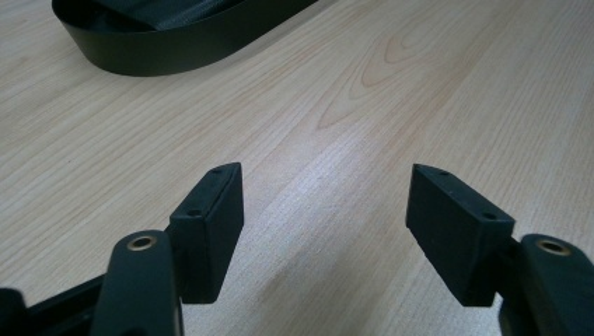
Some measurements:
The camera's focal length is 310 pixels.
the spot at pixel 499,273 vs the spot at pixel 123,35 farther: The spot at pixel 123,35
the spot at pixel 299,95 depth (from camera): 7.4 inches
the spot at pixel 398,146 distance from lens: 6.3 inches
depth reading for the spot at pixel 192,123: 7.0 inches
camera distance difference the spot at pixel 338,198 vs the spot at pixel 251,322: 1.2 inches
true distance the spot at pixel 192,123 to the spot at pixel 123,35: 2.8 inches
